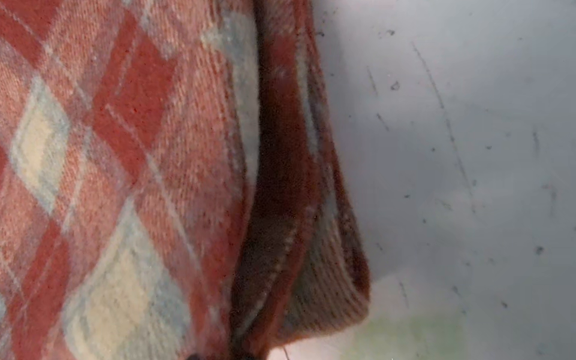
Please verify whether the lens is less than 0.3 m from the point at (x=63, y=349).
Yes

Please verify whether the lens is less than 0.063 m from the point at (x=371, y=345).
No

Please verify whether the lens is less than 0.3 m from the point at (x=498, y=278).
Yes

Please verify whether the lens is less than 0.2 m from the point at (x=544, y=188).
Yes

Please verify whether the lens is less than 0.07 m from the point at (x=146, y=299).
No

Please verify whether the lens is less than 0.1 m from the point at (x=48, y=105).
No

